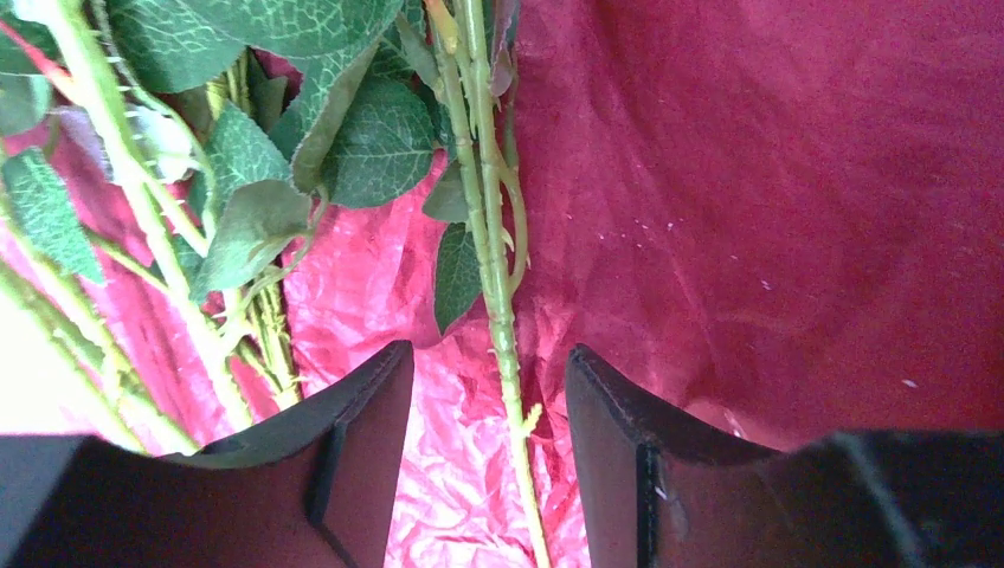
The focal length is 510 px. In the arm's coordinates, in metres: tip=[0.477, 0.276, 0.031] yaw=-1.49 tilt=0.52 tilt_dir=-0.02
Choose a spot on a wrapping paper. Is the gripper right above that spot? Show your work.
Wrapping paper: at (699, 284)
Going straight down, the gripper lands at: (485, 346)
Offset right in the image ≈ 0.056 m
Offset up in the image ≈ 0.024 m
Image right, in the arm's axes = (cos(yaw), sin(yaw)) = (cos(-1.49), sin(-1.49)) = (0.081, -0.997)
Image up, in the arm's axes = (-sin(yaw), cos(yaw)) = (0.997, 0.081)
Move = offset right × image right + offset up × image up = 0.056 × (0.081, -0.997) + 0.024 × (0.997, 0.081) = (0.028, -0.054) m
Target = tip + move = (0.477, 0.276) + (0.028, -0.054) = (0.505, 0.222) m
Length of the move = √(0.028² + (-0.054)²) = 0.061 m
Lined up (within 0.02 m)? 0.061 ≥ 0.02, so no
